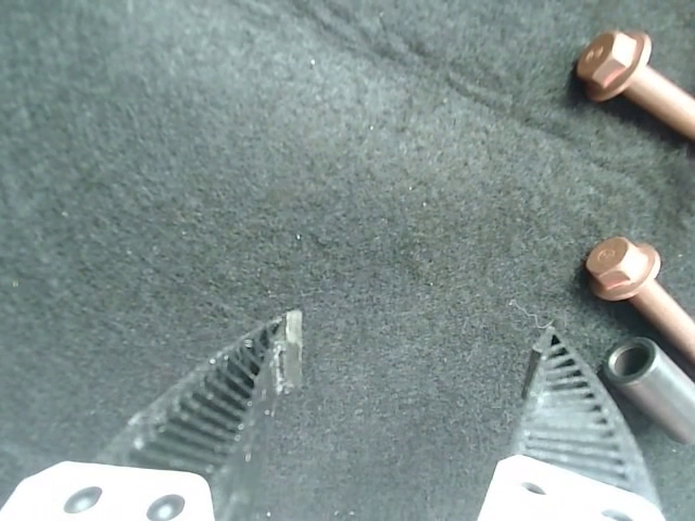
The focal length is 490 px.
depth reading for the spot at x=243, y=36: 0.123 meters.
the spot at x=670, y=415 to the spot at x=563, y=236 straight line: 0.058 meters.
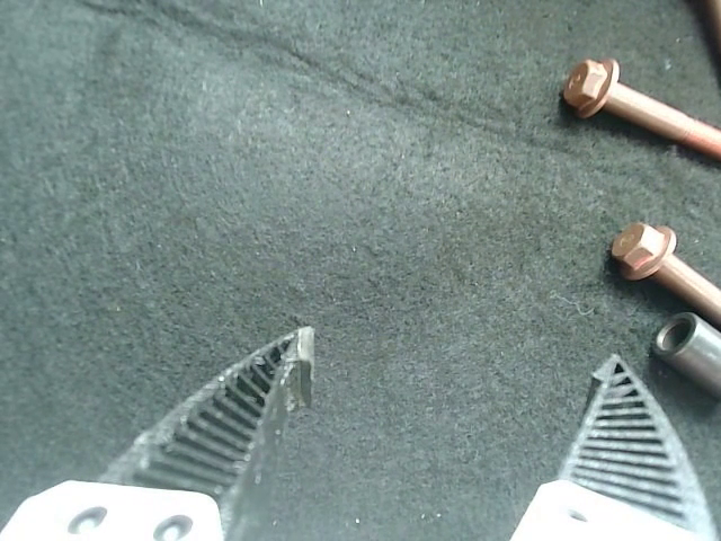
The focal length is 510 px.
depth reading for the spot at x=299, y=111: 0.158 meters.
the spot at x=299, y=111 to the spot at x=305, y=433 straight line: 0.095 meters.
